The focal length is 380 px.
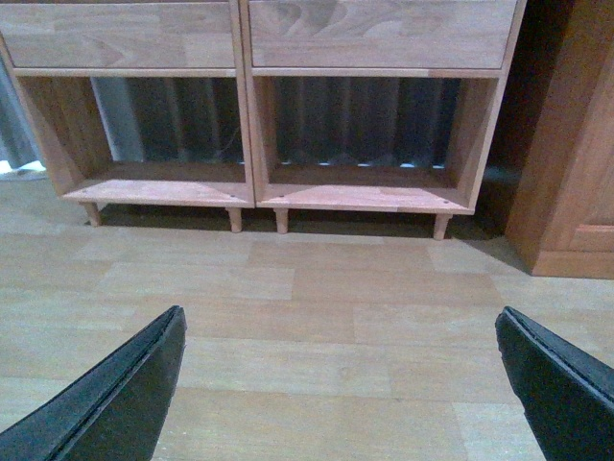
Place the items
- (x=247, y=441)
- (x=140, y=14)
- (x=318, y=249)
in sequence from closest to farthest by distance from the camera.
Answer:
(x=247, y=441) → (x=140, y=14) → (x=318, y=249)

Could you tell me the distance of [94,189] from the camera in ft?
3.836

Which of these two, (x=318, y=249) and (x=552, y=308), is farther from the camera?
(x=318, y=249)

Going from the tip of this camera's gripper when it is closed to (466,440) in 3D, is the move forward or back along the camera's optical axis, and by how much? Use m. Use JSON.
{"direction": "forward", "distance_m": 0.521}

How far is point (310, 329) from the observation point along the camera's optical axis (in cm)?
83.4

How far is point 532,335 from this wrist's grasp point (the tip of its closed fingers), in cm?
4.6

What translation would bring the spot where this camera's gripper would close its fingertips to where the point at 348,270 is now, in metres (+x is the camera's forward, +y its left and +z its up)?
(0.913, -0.102, -0.071)

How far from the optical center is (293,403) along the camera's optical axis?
68.1 centimetres

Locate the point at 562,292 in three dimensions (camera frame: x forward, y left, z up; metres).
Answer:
(0.915, -0.618, -0.139)

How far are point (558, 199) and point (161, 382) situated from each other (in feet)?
3.203

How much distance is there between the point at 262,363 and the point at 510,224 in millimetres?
775

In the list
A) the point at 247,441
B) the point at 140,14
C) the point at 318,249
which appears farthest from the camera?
the point at 318,249

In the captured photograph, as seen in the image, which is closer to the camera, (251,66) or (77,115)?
(251,66)

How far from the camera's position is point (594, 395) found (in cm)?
7.0

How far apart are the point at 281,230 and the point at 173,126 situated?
55.2 cm

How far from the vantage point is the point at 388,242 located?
1121 millimetres

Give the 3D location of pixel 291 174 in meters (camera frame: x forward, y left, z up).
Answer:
(1.258, 0.052, 0.199)

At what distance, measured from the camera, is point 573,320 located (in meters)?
0.843

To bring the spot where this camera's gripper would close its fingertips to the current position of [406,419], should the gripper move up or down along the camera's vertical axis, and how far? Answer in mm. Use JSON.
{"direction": "down", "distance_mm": 295}

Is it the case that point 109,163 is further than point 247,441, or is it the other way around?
point 109,163

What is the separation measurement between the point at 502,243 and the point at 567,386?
1148 millimetres

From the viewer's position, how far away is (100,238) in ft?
3.689

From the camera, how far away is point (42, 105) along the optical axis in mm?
1011

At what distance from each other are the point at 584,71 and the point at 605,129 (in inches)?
4.85

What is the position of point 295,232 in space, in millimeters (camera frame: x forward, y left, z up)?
(1159, 36, 6)

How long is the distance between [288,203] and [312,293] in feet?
0.980

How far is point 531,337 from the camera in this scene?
86 millimetres
